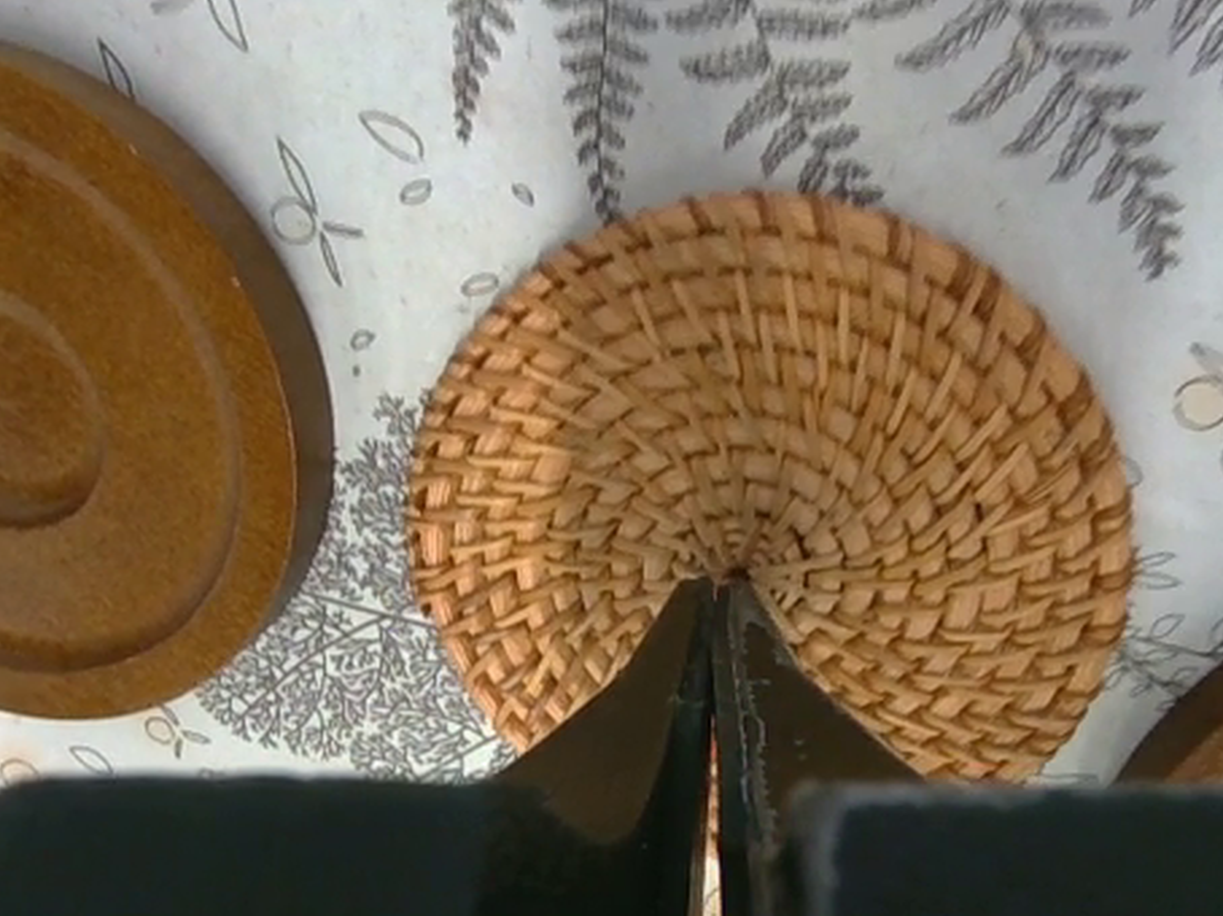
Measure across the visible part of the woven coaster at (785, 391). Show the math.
True size ≈ 10.2 cm
Edges: (416, 455), (1128, 502)
Apparent size = sqrt((1128 - 416)^2 + (502 - 455)^2) = 714 px
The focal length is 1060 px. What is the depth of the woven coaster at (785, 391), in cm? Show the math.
Depth = focal length * true size / apparent size = 1060 * 10.2 / 714 = 15.1 cm
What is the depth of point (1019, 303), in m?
0.137
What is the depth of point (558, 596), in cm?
16.2
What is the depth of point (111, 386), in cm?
15.8
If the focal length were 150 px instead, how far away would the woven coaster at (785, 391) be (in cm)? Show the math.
Depth = focal length * true size / apparent size = 150 * 10.2 / 714 = 2.1 cm
